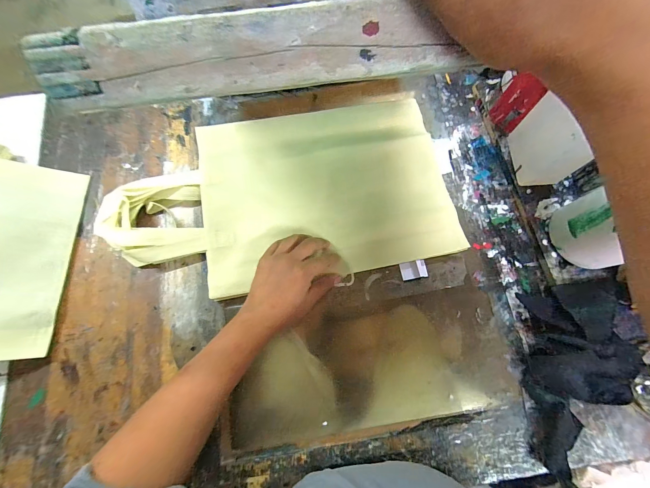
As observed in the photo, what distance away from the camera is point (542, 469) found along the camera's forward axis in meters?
0.35

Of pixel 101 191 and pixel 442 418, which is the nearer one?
pixel 442 418

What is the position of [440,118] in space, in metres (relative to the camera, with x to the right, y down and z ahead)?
(0.213, -0.232, 0.516)

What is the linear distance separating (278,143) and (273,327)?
30.8 cm

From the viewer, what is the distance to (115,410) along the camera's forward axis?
15.35 inches

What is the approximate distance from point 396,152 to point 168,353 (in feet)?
1.58

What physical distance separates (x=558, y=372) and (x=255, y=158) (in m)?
0.54

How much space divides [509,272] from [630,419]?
23.5 cm

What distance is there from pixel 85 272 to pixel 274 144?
37.0 centimetres

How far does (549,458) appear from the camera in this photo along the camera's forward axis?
0.36 m

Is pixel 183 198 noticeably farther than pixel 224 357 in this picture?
Yes

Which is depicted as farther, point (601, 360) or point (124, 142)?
point (124, 142)

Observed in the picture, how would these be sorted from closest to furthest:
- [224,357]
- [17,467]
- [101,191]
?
[224,357]
[17,467]
[101,191]

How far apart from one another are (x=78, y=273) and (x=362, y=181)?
0.48 m

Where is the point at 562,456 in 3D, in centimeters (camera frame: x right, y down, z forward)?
(30.3, 27.1, 35.6)

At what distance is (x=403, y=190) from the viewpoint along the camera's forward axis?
1.556ft

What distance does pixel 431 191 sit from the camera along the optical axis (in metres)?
0.47

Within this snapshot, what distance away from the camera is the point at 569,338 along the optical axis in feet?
1.23

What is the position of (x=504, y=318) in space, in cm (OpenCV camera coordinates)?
(26.6, 11.1, 41.4)

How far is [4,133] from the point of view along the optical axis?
522 mm

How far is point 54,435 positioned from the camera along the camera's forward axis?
37.6 cm

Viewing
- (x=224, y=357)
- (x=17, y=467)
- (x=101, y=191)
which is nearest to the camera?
(x=224, y=357)

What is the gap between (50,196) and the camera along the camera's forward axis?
0.56 m
